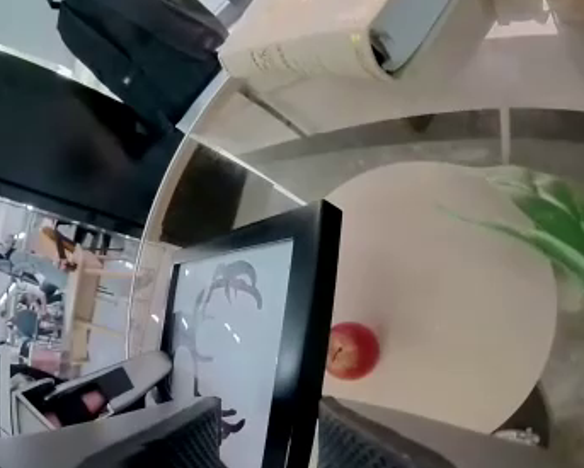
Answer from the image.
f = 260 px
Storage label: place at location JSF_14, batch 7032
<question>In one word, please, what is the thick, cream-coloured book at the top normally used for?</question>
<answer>Reading</answer>
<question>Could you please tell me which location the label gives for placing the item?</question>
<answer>The label says the item should go at location JSF_14.</answer>
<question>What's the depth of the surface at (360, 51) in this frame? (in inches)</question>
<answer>Around 5.5 inches</answer>
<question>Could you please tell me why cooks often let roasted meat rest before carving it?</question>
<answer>Resting helps the meat hold on to its juices when it is carved.</answer>
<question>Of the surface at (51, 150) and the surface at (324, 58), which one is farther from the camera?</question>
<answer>The surface at (51, 150)</answer>
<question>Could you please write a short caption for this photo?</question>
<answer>A robot gripper reaches towards a black picture frame beside a red apple and a green plant.</answer>
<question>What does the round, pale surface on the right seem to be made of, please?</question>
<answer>Possibly painted wood or laminate</answer>
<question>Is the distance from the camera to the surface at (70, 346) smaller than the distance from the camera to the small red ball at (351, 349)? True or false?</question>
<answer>False</answer>
